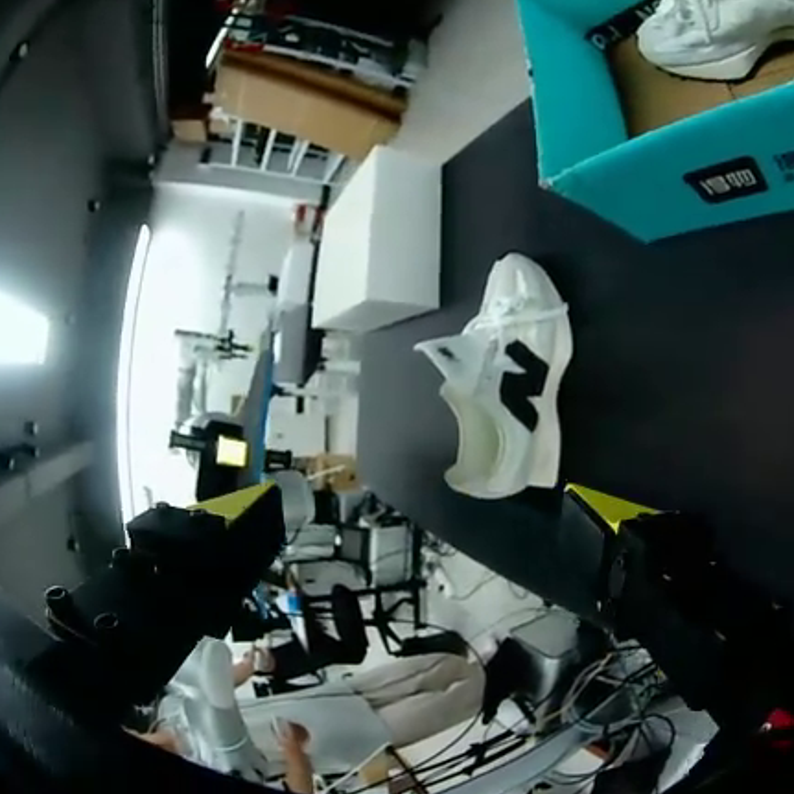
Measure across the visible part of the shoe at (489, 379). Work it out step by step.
Actual span ≈ 14.8 cm
Edge pixels: (440, 391), (568, 361)
Span in pixels = √((568 - 440)² + (391 - 361)²) = 131 px
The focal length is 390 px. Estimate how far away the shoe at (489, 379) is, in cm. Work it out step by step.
Distance from the camera = focal length · actual span / span in pixels = 390 · 14.8 / 131 = 44.1 cm
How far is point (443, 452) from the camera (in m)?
0.639
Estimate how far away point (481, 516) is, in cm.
52.9
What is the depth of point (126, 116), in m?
2.846
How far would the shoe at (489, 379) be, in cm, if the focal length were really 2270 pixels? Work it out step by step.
Distance from the camera = focal length · actual span / span in pixels = 2270 · 14.8 / 131 = 256.5 cm
